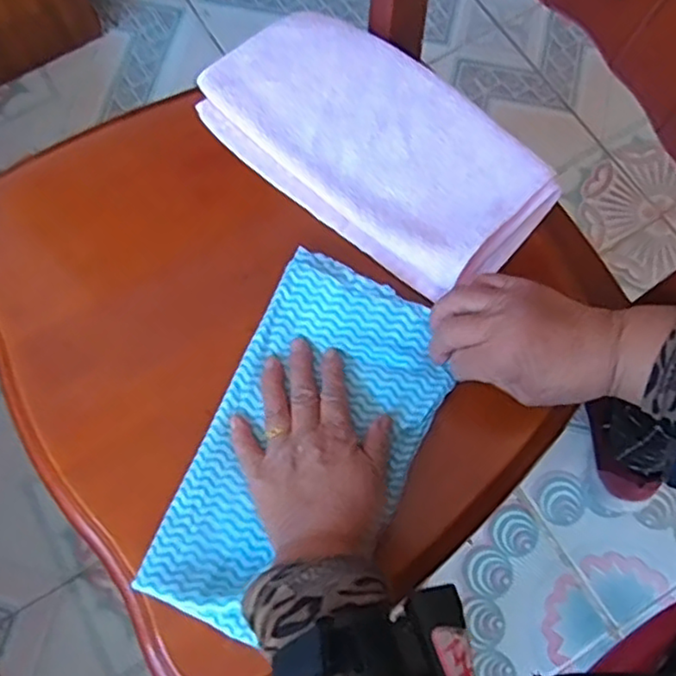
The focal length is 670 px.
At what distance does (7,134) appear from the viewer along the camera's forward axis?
1003 millimetres

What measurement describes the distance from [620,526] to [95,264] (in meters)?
0.680

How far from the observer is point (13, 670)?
791 millimetres

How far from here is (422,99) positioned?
524mm

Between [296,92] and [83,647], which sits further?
[83,647]

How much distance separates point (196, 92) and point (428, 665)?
44.7cm

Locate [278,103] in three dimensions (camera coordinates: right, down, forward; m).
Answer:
(-0.047, -0.185, 0.527)

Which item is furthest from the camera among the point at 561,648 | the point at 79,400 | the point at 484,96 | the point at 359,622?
the point at 484,96

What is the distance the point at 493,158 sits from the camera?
505 millimetres

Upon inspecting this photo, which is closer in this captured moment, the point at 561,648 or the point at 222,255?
the point at 222,255

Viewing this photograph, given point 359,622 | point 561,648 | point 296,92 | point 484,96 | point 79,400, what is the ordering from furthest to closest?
point 484,96, point 561,648, point 296,92, point 79,400, point 359,622

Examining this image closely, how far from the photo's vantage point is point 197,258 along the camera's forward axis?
500 millimetres

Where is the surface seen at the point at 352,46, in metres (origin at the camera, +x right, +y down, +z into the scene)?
(0.012, -0.238, 0.544)

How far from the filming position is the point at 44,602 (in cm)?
82.4

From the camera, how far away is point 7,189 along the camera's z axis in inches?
20.30

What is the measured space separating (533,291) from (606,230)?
0.599m

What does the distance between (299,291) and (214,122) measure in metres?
0.168

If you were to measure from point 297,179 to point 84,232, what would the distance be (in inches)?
6.52

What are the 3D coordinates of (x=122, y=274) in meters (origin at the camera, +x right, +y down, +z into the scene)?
(-0.160, -0.047, 0.495)

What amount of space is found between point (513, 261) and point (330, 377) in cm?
17.1

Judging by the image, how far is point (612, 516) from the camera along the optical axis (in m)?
0.821

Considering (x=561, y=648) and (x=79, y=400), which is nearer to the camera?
(x=79, y=400)

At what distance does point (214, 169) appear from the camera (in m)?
0.518
